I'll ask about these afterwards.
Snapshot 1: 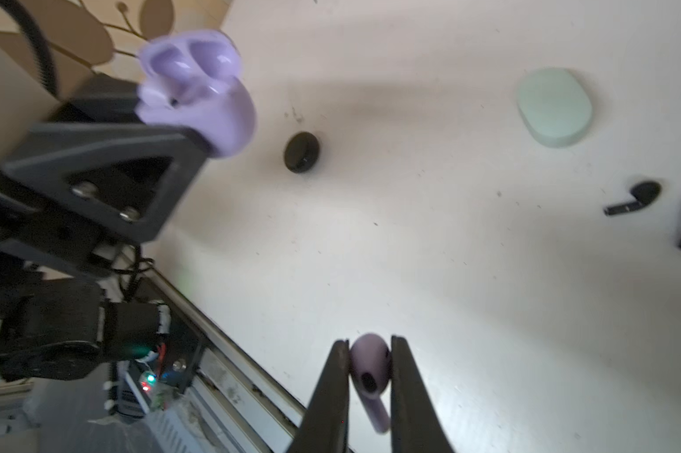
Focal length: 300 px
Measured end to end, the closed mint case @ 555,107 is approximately 6.2 cm.
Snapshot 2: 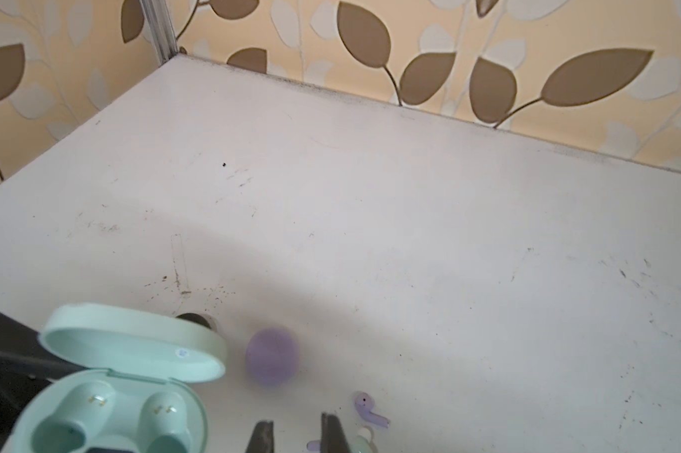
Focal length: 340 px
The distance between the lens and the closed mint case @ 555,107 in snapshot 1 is 21.9 cm.
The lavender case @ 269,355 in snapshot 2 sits 30.7 cm from the camera.
